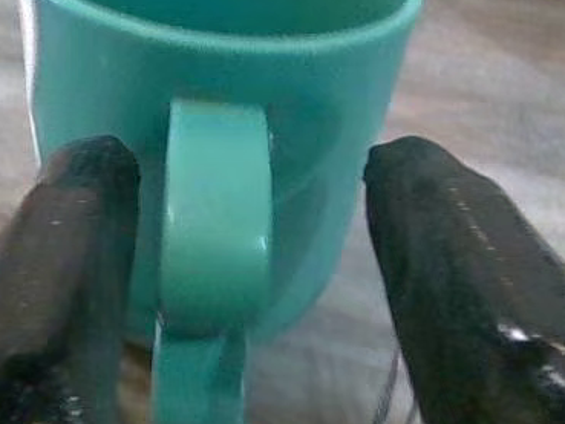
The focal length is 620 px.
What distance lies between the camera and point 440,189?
8.1cm

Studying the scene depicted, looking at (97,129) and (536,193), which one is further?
(536,193)

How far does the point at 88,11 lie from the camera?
9.9 cm

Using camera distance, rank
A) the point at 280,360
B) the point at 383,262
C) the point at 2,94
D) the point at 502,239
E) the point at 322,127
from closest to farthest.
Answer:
1. the point at 502,239
2. the point at 383,262
3. the point at 322,127
4. the point at 280,360
5. the point at 2,94

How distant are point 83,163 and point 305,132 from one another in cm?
4.1

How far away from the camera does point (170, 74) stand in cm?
9.6

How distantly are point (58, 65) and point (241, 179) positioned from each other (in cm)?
5.0

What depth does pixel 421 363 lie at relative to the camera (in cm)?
7.7

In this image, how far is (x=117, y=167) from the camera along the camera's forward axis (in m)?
0.090

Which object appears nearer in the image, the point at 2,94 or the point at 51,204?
the point at 51,204

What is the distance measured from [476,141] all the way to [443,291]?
0.677ft

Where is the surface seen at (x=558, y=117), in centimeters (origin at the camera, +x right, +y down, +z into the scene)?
(12.6, -4.4, 29.1)

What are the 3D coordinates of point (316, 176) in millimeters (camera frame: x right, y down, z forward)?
(7, -7, 126)

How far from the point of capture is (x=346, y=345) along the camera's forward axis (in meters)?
0.170

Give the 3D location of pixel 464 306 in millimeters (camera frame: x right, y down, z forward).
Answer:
(18, 9, 66)

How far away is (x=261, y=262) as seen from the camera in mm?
80

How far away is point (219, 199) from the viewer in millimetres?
80

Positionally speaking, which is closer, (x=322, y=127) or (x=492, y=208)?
(x=492, y=208)

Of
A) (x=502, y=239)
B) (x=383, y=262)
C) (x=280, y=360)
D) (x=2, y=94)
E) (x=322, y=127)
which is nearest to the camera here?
(x=502, y=239)

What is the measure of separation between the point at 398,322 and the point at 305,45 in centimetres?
4.5

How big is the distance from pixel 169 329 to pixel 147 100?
0.120 ft

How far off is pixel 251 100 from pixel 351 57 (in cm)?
2.1

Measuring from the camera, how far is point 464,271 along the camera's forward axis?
2.68 inches
